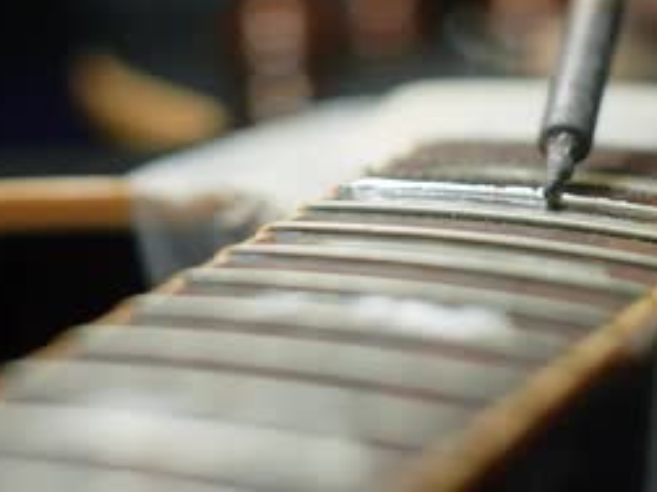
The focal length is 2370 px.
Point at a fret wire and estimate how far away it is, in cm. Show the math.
Location: (238, 402)
Endpoints: (9, 370), (462, 423)
Apparent size = sqrt((462 - 9)^2 + (423 - 370)^2) = 456 px
Real size ≈ 5.2 cm
Depth = focal length * real size / apparent size = 2370 * 5.2 / 456 = 27.0 cm
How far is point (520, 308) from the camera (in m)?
0.290
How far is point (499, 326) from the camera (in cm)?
28.5
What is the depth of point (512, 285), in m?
0.297
